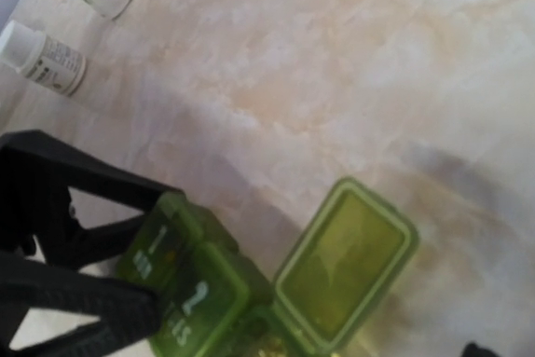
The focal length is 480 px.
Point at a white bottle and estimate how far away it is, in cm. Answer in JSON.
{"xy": [48, 62], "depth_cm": 30.3}
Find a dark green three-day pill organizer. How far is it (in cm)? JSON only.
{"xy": [226, 312], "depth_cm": 13.2}
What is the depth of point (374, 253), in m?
0.11
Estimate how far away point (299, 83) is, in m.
0.18
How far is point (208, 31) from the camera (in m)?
0.24
